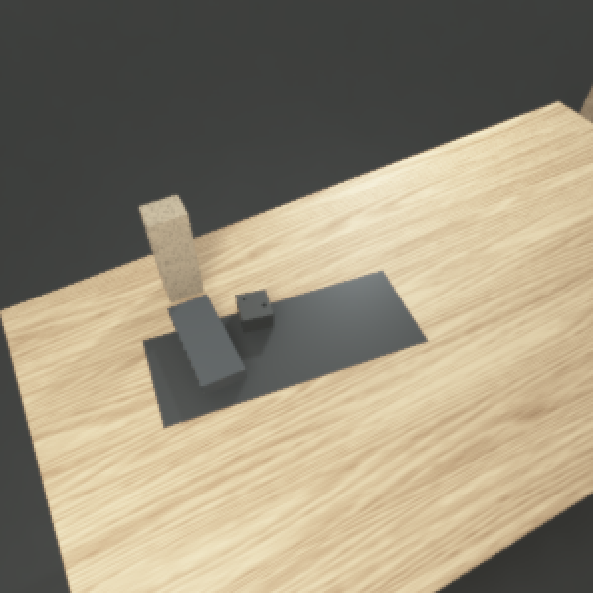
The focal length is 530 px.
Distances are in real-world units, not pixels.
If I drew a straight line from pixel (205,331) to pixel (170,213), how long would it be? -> 9.2 inches
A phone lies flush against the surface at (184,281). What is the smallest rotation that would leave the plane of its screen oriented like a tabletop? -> 90 degrees
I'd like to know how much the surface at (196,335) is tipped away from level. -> 0 degrees
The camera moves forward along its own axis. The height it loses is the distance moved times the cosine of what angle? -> 38 degrees
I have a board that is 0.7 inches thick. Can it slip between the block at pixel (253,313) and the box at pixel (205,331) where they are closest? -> Yes
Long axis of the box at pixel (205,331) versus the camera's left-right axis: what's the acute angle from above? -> 63 degrees
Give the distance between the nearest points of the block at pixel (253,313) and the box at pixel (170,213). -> 3.3 inches
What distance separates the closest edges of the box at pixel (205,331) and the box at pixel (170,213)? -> 1.4 inches
